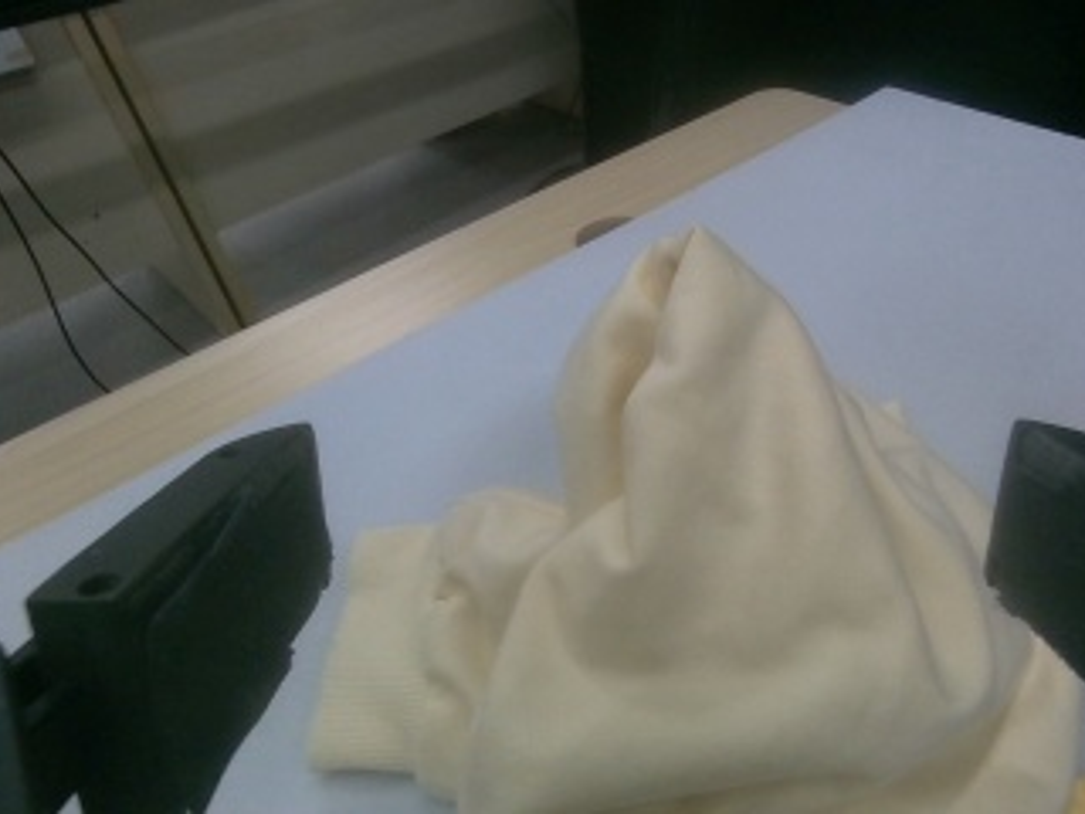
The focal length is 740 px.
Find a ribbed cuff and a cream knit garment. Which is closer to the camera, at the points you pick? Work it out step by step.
Ribbed cuff: at (371, 693), depth ≈ 21.3 cm
Cream knit garment: at (717, 639), depth ≈ 15.8 cm
Compare the depths: 15.8 < 21.3
Closer: cream knit garment
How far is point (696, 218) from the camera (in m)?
0.420
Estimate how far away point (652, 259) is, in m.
0.191
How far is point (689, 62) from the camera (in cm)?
115.5
